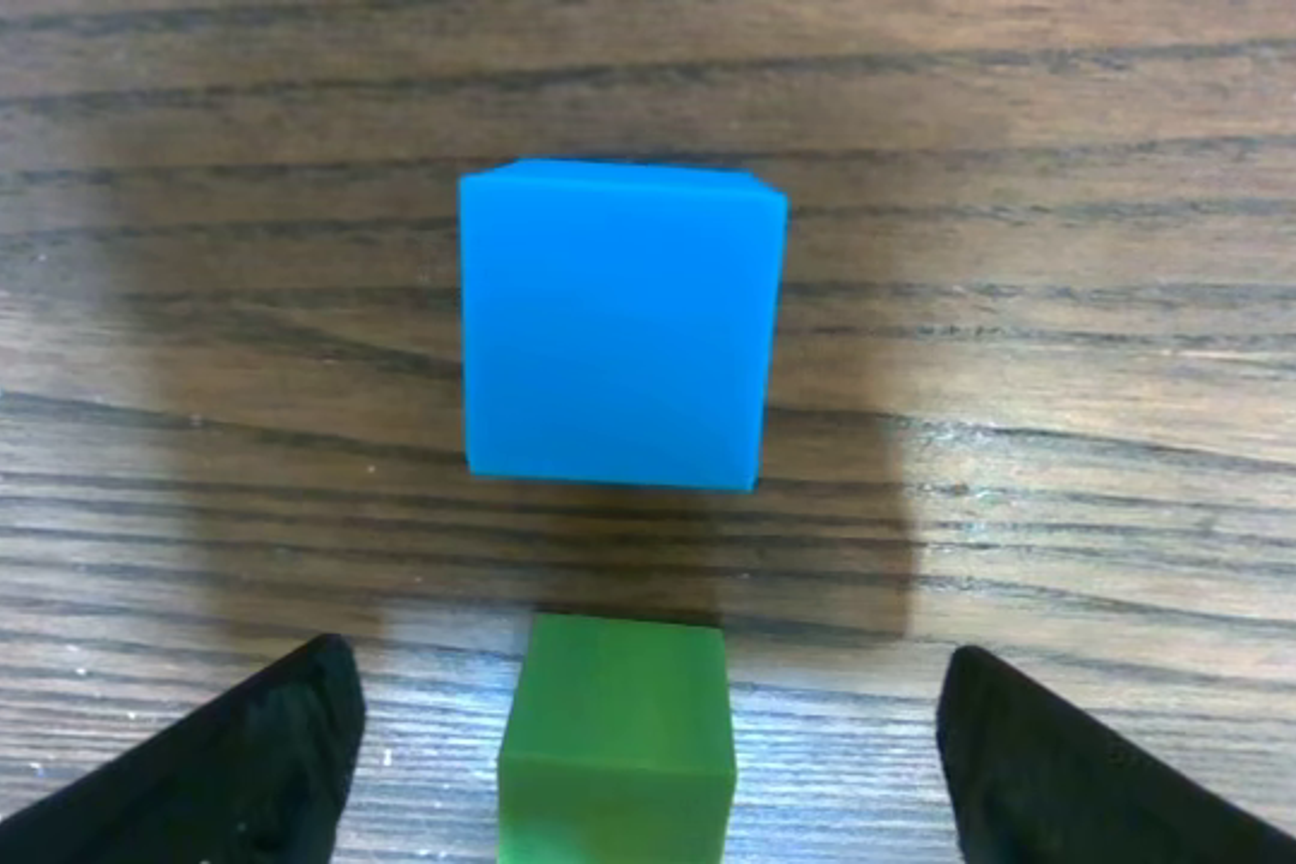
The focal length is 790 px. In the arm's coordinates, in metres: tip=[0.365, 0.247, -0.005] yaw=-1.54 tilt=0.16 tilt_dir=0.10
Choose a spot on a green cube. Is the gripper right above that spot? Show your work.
Green cube: at (618, 704)
Where the gripper would land: (647, 681)
Error right in the image ~ -0.003 m
Error up in the image ~ 0.002 m
Image right, in the arm's axes = (cos(yaw), sin(yaw)) = (cos(-1.54), sin(-1.54)) = (0.031, -1.000)
Image up, in the arm's axes = (-sin(yaw), cos(yaw)) = (1.000, 0.031)
Move = error right * image right + error up * image up = -0.003 * (0.031, -1.000) + 0.002 * (1.000, 0.031) = (0.002, 0.003) m
Goal = tip + move = (0.365, 0.247) + (0.002, 0.003) = (0.367, 0.250) m
Distance to move = sqrt(0.002**2 + 0.003**2) = 0.004 m
Lined up (within 0.02 m)? 0.004 < 0.02, so yes
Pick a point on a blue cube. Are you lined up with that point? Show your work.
Blue cube: at (618, 322)
Where the gripper would land: (647, 681)
Error right in the image ~ -0.002 m
Error up in the image ~ 0.049 m
Image right, in the arm's axes = (cos(yaw), sin(yaw)) = (cos(-1.54), sin(-1.54)) = (0.031, -1.000)
Image up, in the arm's axes = (-sin(yaw), cos(yaw)) = (1.000, 0.031)
Move = error right * image right + error up * image up = -0.002 * (0.031, -1.000) + 0.049 * (1.000, 0.031) = (0.049, 0.004) m
Goal = tip + move = (0.365, 0.247) + (0.049, 0.004) = (0.414, 0.251) m
Distance to move = sqrt(0.049**2 + 0.004**2) = 0.049 m
Lined up (within 0.02 m)? 0.049 >= 0.02, so no
